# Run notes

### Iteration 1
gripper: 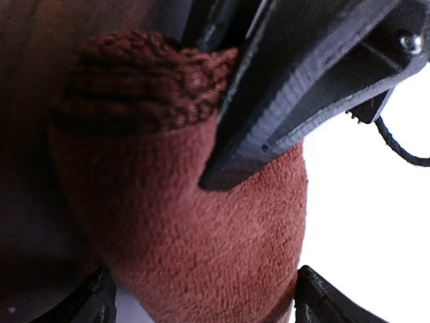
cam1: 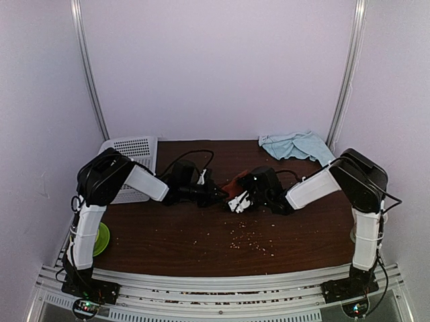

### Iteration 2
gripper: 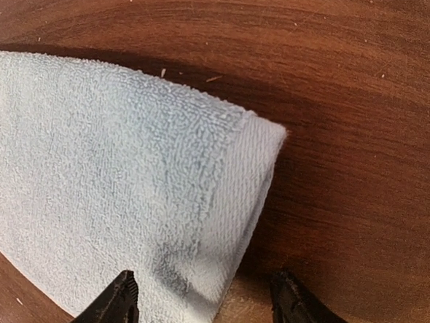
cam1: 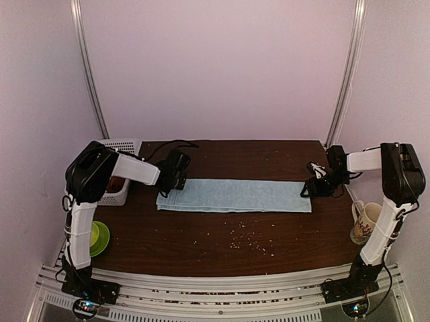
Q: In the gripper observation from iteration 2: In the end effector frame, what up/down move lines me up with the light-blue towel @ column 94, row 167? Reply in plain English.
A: It's 3.6 cm up.
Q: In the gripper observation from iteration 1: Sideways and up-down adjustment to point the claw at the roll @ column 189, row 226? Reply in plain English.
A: You'd go 0.4 cm to the left and 4.9 cm up.
